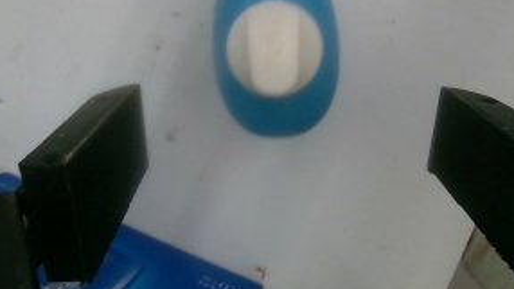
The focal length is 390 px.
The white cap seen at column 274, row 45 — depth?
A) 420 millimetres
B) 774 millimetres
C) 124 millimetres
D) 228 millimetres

C)

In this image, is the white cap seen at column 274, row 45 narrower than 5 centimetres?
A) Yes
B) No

A)

